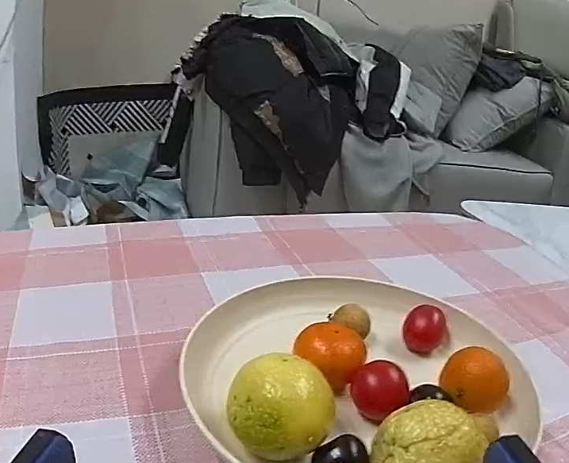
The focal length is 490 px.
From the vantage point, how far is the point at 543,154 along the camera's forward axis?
1577mm

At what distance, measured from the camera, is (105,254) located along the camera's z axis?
39.5 centimetres

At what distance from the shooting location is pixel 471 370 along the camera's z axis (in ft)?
0.76

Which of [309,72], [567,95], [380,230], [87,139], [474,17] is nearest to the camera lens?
[380,230]

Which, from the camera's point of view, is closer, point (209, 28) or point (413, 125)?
point (209, 28)

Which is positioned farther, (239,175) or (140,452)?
(239,175)

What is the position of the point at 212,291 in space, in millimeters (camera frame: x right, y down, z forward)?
(-53, 43, 357)

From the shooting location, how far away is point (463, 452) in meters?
0.17

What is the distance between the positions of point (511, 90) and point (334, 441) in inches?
64.71

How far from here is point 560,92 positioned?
1.47m

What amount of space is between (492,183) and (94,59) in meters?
1.40

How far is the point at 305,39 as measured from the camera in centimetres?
110.0

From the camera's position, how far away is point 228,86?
1060mm

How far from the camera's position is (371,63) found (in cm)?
133.8

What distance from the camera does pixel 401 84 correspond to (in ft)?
4.34

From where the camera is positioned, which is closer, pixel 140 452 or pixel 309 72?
pixel 140 452

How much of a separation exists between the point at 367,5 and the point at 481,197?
0.96 metres

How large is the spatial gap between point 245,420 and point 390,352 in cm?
13.4

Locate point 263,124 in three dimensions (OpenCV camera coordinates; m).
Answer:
(-0.045, -0.231, 1.033)

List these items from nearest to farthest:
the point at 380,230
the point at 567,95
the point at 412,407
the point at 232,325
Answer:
the point at 412,407 < the point at 232,325 < the point at 380,230 < the point at 567,95

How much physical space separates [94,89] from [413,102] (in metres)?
1.08

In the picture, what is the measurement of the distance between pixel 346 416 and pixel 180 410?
3.43 inches

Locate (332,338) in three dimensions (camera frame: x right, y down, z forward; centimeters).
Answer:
(2.6, 5.6, 25.3)
